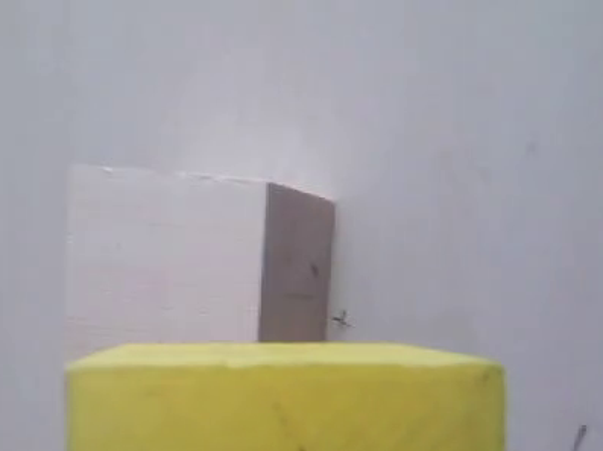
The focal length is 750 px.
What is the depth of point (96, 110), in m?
0.36
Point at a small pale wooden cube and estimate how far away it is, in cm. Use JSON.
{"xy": [176, 257], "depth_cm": 26.3}
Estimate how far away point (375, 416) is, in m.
0.09
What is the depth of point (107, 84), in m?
0.36
